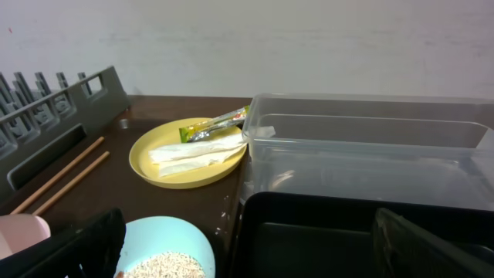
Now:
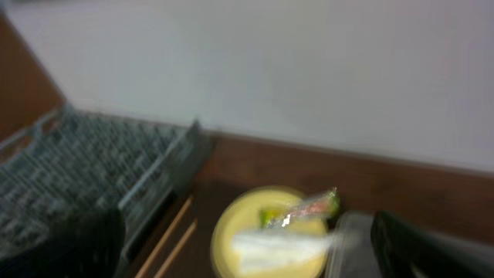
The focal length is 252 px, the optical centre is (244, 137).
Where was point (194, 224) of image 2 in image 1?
[107, 152]
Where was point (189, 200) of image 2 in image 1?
[102, 137]
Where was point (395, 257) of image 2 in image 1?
on the gripper
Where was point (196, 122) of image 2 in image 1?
[111, 68]
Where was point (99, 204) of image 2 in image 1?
out of view
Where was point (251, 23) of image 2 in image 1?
out of view
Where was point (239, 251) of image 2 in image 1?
[159, 159]
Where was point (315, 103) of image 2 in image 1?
[228, 47]
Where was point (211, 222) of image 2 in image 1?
[128, 147]
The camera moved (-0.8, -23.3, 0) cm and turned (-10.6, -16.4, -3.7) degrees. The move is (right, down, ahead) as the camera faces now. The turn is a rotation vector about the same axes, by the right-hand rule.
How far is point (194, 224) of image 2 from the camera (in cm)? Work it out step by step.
Match in image 1: (107, 152)
Lens distortion: small
Corrected for the turn = (107, 152) rotated by (10.6, 16.4, 3.7) degrees = (190, 100)
Shift in y = 100 − 224 = -124 px
Pixels from centre = 100 − 137 = -37 px
Depth = (focal length × move down − pixels from centre × move ahead) ÷ shift = (252 × (-23.3) − (-37) × 0) ÷ (-124) = (-5871.6 − 0) ÷ (-124) = -5871.6 ÷ (-124) = 47.4 cm
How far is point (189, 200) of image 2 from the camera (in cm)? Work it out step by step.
Match in image 1: (102, 137)
Lens distortion: small
Corrected for the turn = (102, 137) rotated by (10.6, 16.4, 3.7) degrees = (186, 86)
Shift in y = 86 − 200 = -114 px
Pixels from centre = 86 − 137 = -51 px
Depth = (focal length × move down − pixels from centre × move ahead) ÷ shift = (252 × (-23.3) − (-51) × 0) ÷ (-114) = (-5871.6 − 0) ÷ (-114) = -5871.6 ÷ (-114) = 51.5 cm
